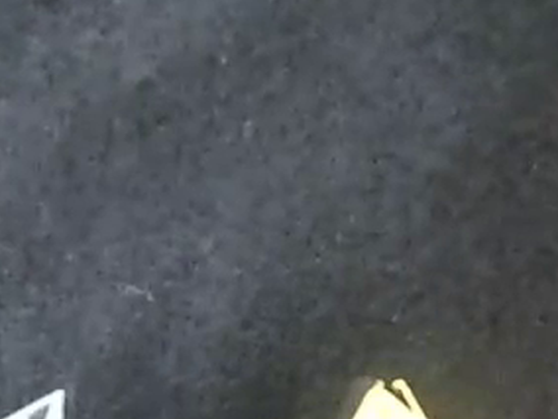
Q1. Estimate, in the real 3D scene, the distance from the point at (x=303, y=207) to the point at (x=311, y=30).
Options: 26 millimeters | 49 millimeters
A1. 26 millimeters

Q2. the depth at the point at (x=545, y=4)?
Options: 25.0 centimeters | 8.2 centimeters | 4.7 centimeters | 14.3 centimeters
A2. 14.3 centimeters

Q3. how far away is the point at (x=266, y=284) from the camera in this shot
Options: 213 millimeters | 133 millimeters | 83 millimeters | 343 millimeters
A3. 133 millimeters

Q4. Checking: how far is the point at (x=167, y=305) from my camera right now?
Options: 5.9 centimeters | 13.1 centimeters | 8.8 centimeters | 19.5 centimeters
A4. 13.1 centimeters

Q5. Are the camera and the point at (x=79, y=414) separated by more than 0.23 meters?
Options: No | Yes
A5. No

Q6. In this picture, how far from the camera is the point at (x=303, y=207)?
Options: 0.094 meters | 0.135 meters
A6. 0.135 meters

